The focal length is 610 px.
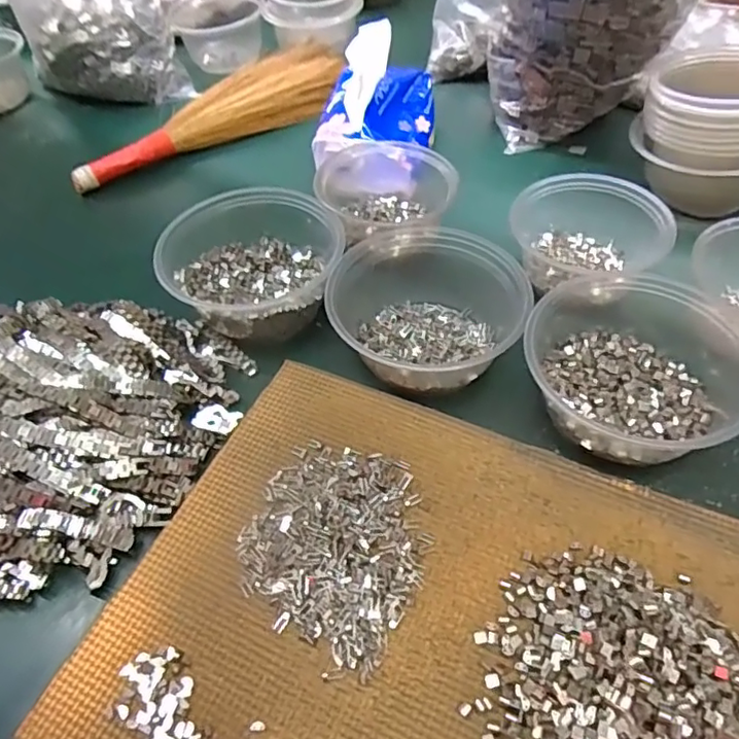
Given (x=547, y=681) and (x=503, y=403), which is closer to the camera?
(x=547, y=681)

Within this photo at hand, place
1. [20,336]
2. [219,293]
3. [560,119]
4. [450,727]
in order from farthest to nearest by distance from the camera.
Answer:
[560,119] → [219,293] → [20,336] → [450,727]

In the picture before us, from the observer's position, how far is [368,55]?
1.792ft

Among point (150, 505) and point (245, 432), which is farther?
point (245, 432)

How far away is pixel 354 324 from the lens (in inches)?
17.60

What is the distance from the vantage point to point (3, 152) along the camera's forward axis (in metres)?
0.619

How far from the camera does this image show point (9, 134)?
640mm

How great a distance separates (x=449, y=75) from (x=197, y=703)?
65.4 cm

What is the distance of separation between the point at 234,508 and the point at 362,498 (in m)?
0.079

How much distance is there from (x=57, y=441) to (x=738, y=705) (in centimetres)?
38.2

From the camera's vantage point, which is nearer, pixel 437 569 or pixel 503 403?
pixel 437 569

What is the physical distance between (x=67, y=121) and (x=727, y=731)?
79.1 cm

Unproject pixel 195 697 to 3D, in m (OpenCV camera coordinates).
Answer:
(-0.086, 0.162, 0.301)

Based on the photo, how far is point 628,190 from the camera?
0.452 metres

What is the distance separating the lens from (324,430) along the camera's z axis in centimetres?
40.1

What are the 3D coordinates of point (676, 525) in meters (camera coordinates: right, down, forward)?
(0.177, 0.090, 0.350)

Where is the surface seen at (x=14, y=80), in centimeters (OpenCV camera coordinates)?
(-40.5, -33.0, 69.4)

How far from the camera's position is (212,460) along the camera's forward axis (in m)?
0.395

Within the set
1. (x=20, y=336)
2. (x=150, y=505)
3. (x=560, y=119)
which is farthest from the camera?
(x=560, y=119)

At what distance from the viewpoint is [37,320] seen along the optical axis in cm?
41.7

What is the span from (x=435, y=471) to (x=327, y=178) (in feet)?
0.898

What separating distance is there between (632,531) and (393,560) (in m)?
0.139

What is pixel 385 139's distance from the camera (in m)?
0.532
